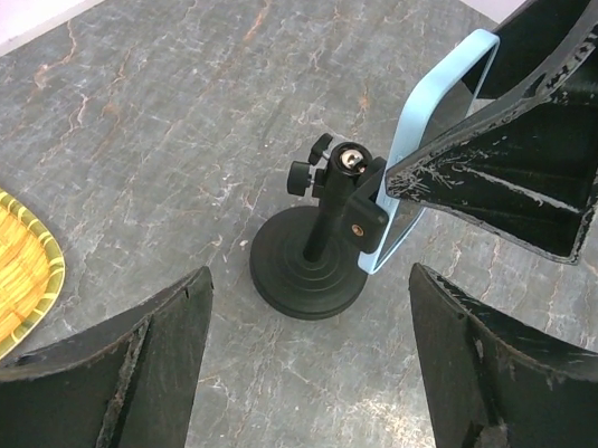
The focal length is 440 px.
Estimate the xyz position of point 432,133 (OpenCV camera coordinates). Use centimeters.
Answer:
(6.0, -4.1, 19.5)

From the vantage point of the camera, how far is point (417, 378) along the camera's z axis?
15.11 inches

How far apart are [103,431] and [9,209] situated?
1.228 feet

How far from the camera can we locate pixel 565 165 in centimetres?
14.2

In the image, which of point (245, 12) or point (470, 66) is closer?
point (470, 66)

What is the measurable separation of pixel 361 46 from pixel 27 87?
392mm

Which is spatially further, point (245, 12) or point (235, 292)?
point (245, 12)

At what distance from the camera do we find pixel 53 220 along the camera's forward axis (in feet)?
1.358

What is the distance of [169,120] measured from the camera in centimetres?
47.9

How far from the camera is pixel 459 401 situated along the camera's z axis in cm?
9.7

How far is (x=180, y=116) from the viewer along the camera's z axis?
0.482 meters

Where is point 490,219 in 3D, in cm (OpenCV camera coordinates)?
(7.5, -0.2, 16.9)

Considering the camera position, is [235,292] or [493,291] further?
[493,291]

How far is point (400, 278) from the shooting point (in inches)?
16.72

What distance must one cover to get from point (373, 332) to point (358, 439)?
91mm

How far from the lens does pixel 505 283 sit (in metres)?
0.434

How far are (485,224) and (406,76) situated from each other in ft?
1.404

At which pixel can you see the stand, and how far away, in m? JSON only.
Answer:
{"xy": [304, 277], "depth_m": 0.394}
